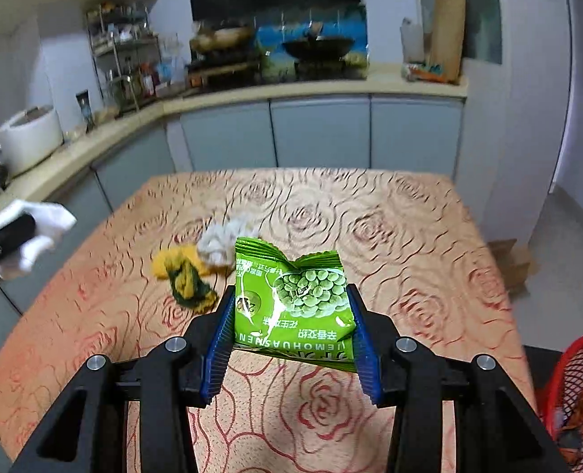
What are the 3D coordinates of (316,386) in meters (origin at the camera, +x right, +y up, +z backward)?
(0.021, -0.126, -0.208)

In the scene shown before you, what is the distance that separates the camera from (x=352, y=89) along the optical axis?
857 mm

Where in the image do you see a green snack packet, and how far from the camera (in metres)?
(298,299), 0.103 metres

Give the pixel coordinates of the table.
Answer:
[406,245]

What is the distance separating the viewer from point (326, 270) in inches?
4.28

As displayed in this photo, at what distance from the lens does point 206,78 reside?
1.220 metres

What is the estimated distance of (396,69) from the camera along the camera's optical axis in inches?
46.42

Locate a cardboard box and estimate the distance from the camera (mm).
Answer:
(512, 263), 806 mm

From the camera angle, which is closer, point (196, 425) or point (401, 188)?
point (196, 425)

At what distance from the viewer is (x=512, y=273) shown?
0.782 metres

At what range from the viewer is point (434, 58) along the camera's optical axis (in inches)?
34.93

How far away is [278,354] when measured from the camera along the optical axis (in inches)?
3.90

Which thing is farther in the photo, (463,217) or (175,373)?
(463,217)

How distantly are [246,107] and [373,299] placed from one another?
34.73 inches

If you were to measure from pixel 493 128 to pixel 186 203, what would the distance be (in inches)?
35.90

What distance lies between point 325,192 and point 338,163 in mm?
632

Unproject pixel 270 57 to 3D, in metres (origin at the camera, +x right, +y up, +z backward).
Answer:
(-0.113, 0.955, -1.259)

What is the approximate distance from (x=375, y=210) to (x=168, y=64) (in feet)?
4.672

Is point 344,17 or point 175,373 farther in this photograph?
point 344,17

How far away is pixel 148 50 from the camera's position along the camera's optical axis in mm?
1140
